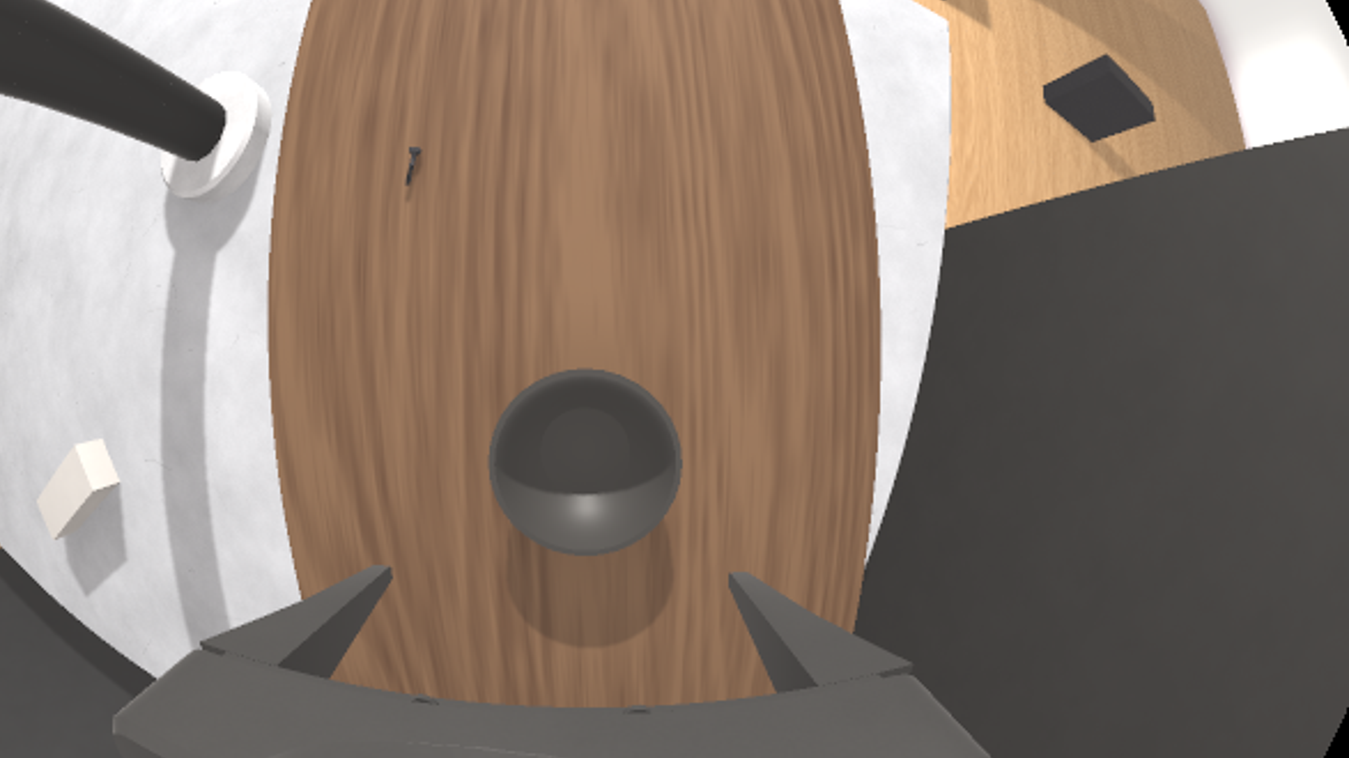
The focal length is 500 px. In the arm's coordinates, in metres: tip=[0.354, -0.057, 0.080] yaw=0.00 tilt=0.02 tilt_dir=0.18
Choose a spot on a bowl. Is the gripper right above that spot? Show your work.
Bowl: pixel (584, 462)
Going straight down, the gripper lands at: (568, 471)
Gap right in the image ~ 0.009 m
Gap up in the image ~ 0.004 m
Image right, in the arm's axes = (cos(yaw), sin(yaw)) = (cos(0.00), sin(0.00)) = (1.000, 0.000)
Image up, in the arm's axes = (-sin(yaw), cos(yaw)) = (0.000, 1.000)
Move = gap right * image right + gap up * image up = 0.009 * (1.000, 0.000) + 0.004 * (0.000, 1.000) = (0.009, 0.004) m
Goal = tip + move = (0.354, -0.057) + (0.009, 0.004) = (0.363, -0.053) m
Length of the move = sqrt(0.009**2 + 0.004**2) = 0.010 m
Lined up (within 0.02 m)? 0.010 < 0.02, so yes
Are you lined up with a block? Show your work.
Block: pixel (76, 488)
Going straight down, the gripper lands at: (568, 471)
Gap right in the image ~ -0.385 m
Gap up in the image ~ -0.036 m
Image right, in the arm's axes = (cos(yaw), sin(yaw)) = (cos(0.00), sin(0.00)) = (1.000, 0.000)
Image up, in the arm's axes = (-sin(yaw), cos(yaw)) = (0.000, 1.000)
Move = gap right * image right + gap up * image up = -0.385 * (1.000, 0.000) + (-0.036) * (0.000, 1.000) = (-0.385, -0.036) m
Goal = tip + move = (0.354, -0.057) + (-0.385, -0.036) = (-0.031, -0.093) m
Length of the move = sqrt((-0.385)**2 + (-0.036)**2) = 0.387 m
Lined up (within 0.02 m)? 0.387 >= 0.02, so no
